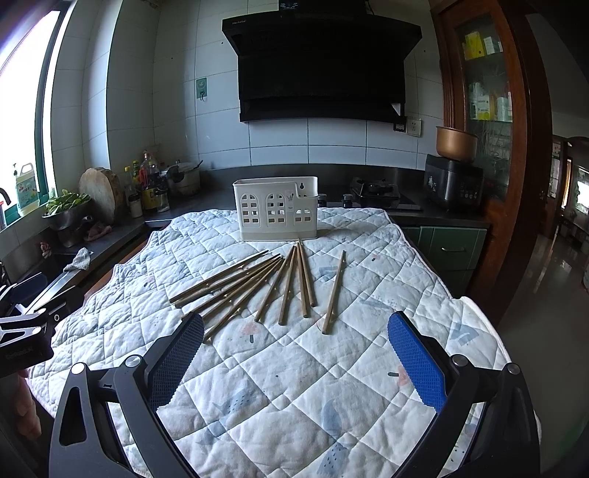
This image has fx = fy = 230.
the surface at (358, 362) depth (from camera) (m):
0.24
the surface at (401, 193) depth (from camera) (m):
1.05
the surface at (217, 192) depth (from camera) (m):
1.19
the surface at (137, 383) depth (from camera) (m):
0.05
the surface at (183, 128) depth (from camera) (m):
1.13
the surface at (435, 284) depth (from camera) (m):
0.36
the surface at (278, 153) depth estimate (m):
1.20
